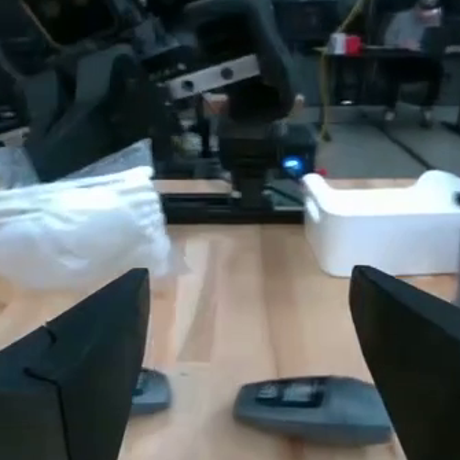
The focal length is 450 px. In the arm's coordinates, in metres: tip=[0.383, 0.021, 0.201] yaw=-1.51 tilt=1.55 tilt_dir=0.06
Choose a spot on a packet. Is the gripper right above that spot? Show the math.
Packet: at (62, 225)
Where the gripper would land: below the picture
Gap right in the picture ~ -0.067 m
Gap up in the picture ~ 0.054 m
Picture right, in the arm's axes = (cos(yaw), sin(yaw)) = (cos(-1.51), sin(-1.51)) = (0.061, -0.998)
Picture up, in the arm's axes = (-sin(yaw), cos(yaw)) = (0.998, 0.061)
Move = gap right * picture right + gap up * picture up = -0.067 * (0.061, -0.998) + 0.054 * (0.998, 0.061) = (0.050, 0.070) m
Goal = tip + move = (0.383, 0.021) + (0.050, 0.070) = (0.433, 0.091) m
Distance to move = sqrt(0.050**2 + 0.070**2) = 0.086 m
Lined up (within 0.02 m)? 0.086 >= 0.02, so no
